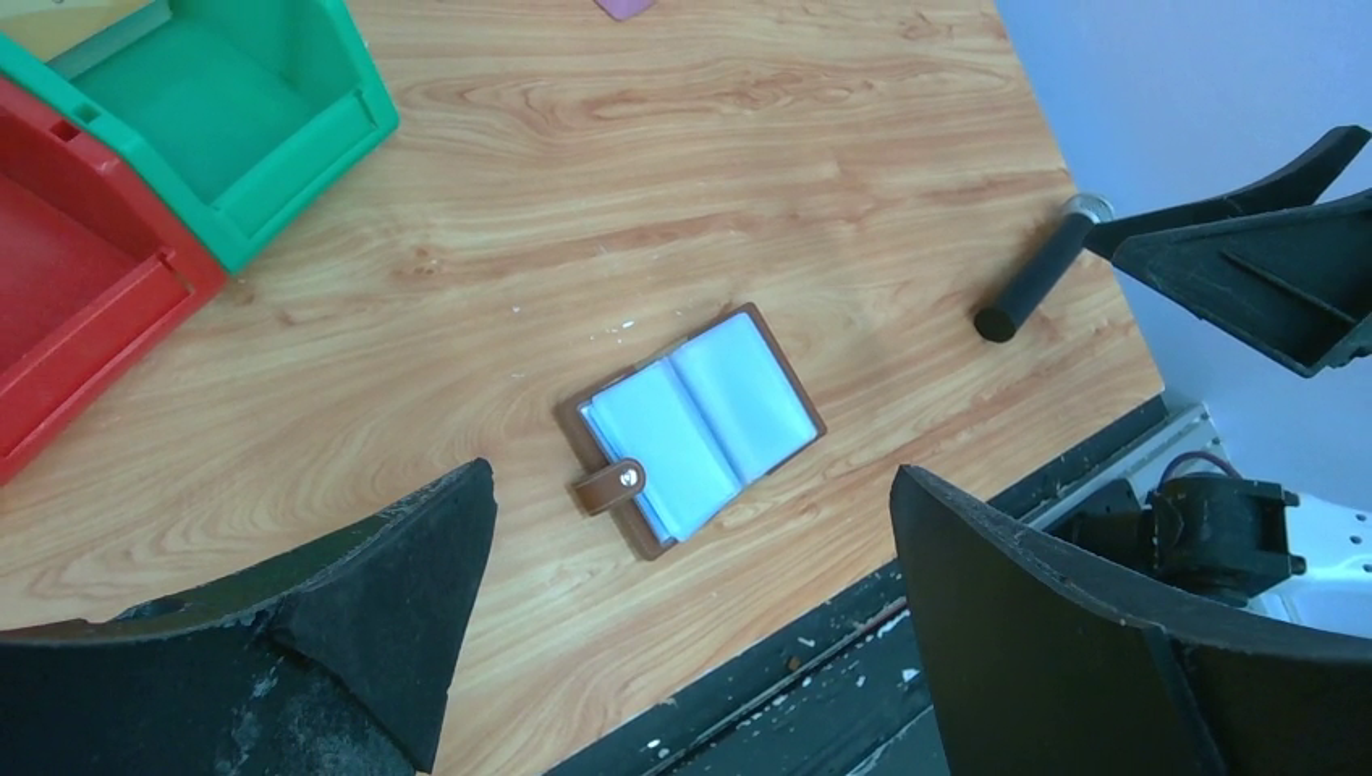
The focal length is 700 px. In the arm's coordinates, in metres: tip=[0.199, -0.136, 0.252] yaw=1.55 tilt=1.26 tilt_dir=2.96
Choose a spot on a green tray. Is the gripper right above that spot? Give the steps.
Green tray: at (240, 105)
Where the gripper would land: (471, 563)
Gap right in the picture ≈ -0.145 m
Gap up in the picture ≈ 0.219 m
Picture right, in the arm's axes = (cos(yaw), sin(yaw)) = (cos(1.55), sin(1.55)) = (0.021, 1.000)
Picture up, in the arm's axes = (-sin(yaw), cos(yaw)) = (-1.000, 0.021)
Move = gap right × picture right + gap up × picture up = -0.145 × (0.021, 1.000) + 0.219 × (-1.000, 0.021) = (-0.222, -0.140) m
Goal = tip + move = (0.199, -0.136) + (-0.222, -0.140) = (-0.023, -0.276) m
Distance to move = √((-0.222)² + (-0.140)²) = 0.262 m
Lined up (within 0.02 m)? 0.262 ≥ 0.02, so no
